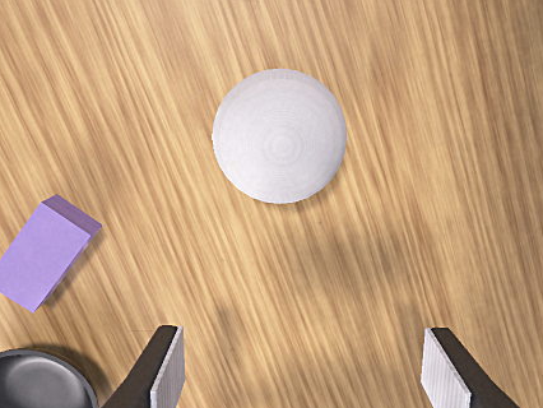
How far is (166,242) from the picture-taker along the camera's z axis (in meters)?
0.236

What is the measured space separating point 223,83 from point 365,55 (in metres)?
0.076

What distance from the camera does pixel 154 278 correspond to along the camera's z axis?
0.793 ft

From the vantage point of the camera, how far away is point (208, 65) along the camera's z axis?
0.208 m

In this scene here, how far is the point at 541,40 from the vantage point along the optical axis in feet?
0.675

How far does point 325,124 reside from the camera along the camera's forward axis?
0.534ft

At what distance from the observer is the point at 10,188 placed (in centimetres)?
22.5

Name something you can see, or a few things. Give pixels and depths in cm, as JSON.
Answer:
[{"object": "bowl", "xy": [24, 407], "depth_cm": 26.0}, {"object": "ball", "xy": [279, 135], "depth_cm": 15.7}, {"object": "block", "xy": [43, 253], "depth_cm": 21.9}]

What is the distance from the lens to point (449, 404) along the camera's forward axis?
13.8cm

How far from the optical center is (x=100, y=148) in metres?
0.220

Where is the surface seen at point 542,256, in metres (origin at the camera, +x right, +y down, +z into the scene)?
(0.162, 0.031, 0.241)

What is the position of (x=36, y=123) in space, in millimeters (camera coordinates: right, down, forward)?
(-124, -43, 215)
